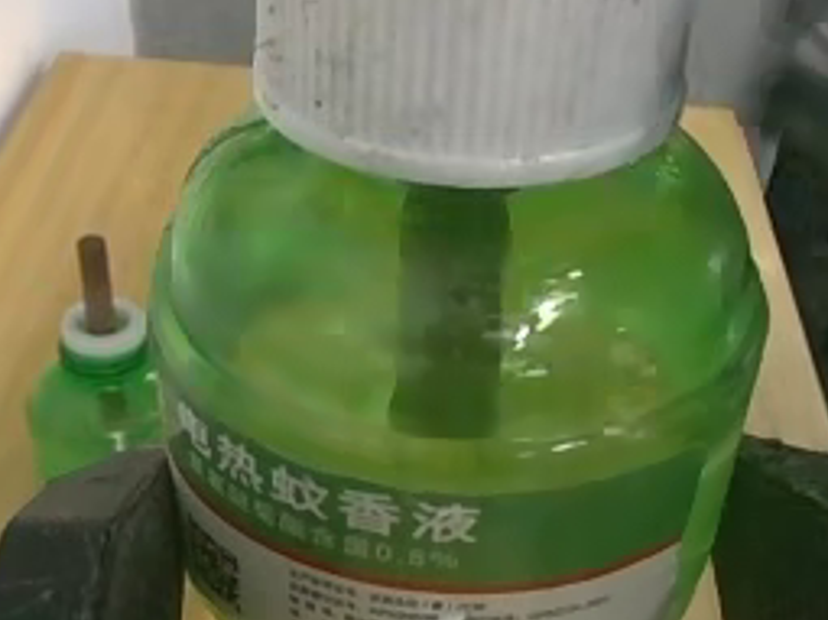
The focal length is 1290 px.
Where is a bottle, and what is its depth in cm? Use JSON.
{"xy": [462, 313], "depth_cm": 7.4}
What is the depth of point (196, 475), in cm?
8.5
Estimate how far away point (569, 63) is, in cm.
6.7
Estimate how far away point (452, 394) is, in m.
0.074
